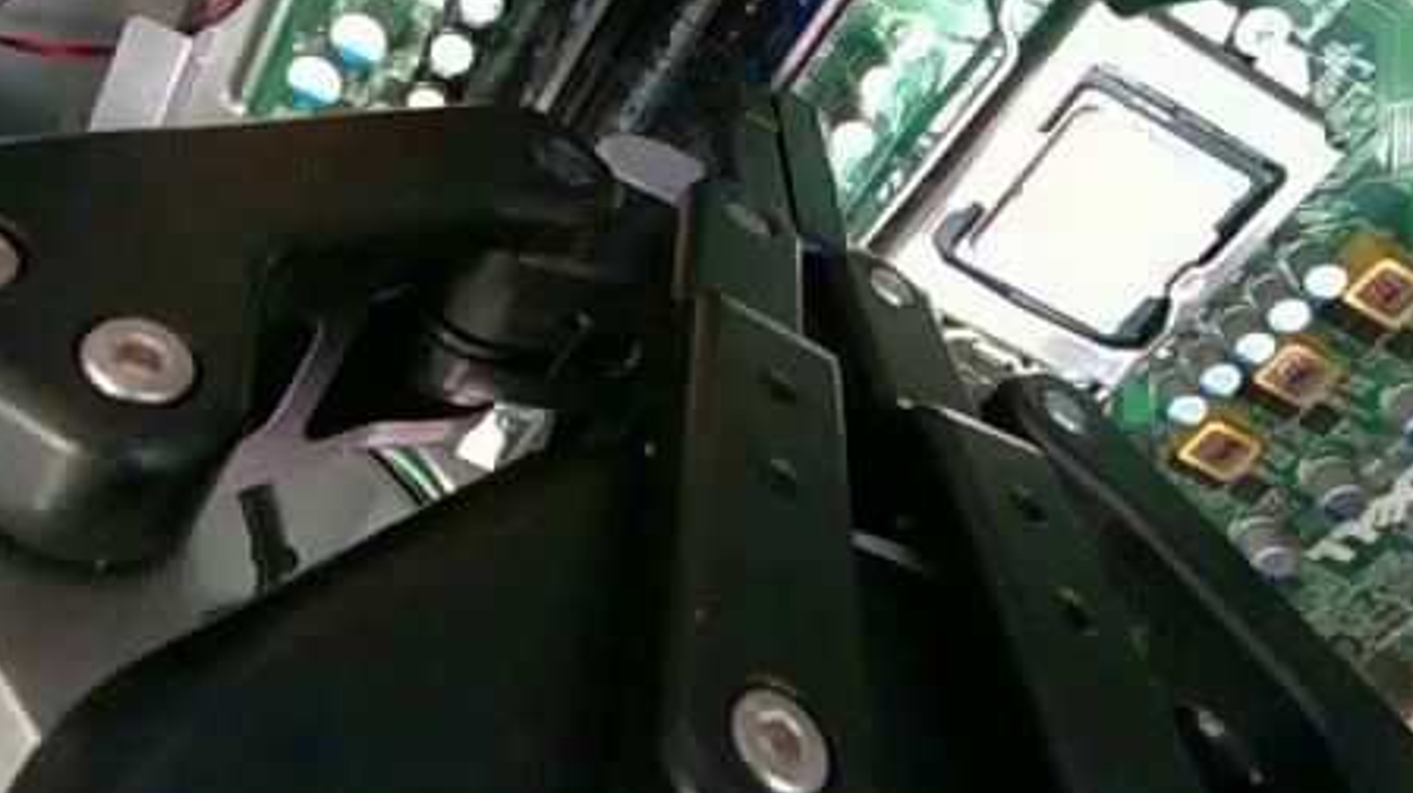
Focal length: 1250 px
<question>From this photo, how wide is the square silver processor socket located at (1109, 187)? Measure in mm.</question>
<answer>55 millimeters</answer>
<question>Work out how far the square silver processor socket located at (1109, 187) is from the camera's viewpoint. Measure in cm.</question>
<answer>18.2 centimeters</answer>
